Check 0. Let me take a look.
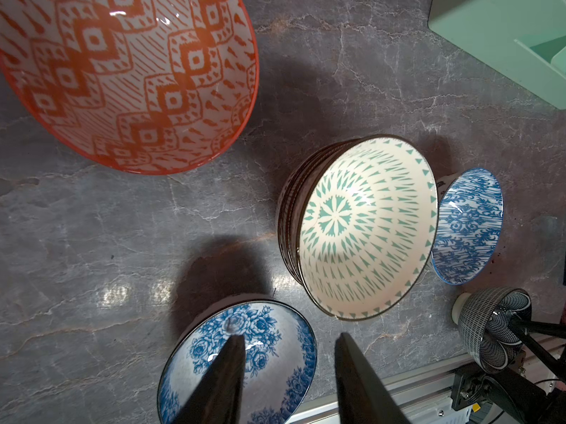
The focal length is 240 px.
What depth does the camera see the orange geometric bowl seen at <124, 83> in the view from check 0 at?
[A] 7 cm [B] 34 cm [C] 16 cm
[C]
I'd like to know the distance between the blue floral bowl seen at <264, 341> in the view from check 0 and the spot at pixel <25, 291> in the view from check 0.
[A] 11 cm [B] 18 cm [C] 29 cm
[B]
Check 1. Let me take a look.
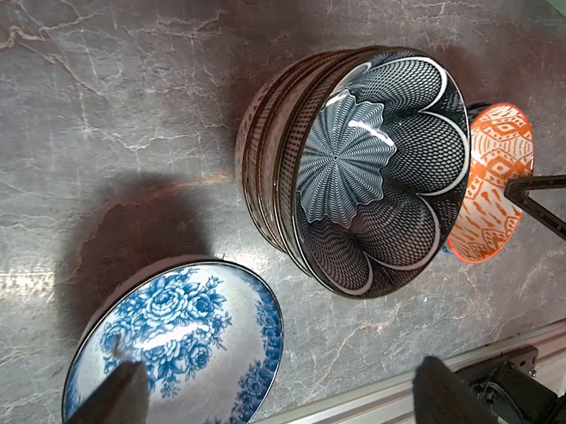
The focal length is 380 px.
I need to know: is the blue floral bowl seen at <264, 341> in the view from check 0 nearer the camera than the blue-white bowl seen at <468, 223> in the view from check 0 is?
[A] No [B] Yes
[B]
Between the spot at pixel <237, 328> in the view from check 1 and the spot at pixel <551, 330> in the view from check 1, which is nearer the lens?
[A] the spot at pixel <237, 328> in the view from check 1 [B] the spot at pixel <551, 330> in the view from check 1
[A]
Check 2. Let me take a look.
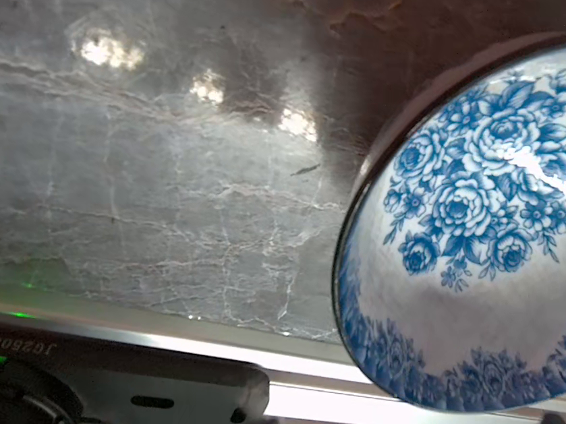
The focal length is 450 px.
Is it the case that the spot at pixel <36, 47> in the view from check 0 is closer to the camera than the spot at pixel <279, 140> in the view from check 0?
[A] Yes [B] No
[A]
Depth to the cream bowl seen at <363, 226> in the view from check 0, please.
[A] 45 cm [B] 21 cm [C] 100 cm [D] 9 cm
[B]
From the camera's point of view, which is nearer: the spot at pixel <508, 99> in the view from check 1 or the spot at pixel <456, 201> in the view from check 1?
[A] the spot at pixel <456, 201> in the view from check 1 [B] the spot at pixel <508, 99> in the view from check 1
[A]
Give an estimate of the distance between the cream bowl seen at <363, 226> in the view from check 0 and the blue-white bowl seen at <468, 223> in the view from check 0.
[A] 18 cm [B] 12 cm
[A]
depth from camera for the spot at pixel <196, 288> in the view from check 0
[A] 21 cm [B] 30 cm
[A]
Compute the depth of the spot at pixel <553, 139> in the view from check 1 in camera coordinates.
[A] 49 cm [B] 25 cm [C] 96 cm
[A]
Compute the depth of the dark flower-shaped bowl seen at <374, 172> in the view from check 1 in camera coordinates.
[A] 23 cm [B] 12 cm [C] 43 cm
[A]
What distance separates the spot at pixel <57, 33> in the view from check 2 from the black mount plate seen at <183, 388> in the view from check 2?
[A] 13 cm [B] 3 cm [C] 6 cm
[A]
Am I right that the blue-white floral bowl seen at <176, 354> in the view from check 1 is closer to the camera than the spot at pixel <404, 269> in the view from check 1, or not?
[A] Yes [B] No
[B]
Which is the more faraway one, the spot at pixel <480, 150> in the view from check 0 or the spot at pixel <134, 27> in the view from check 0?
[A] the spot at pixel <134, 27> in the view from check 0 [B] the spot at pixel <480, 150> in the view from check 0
[B]
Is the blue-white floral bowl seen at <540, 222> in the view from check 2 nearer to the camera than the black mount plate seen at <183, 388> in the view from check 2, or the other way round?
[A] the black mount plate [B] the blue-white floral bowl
[B]
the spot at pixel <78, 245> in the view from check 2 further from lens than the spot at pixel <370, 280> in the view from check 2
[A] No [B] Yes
[B]
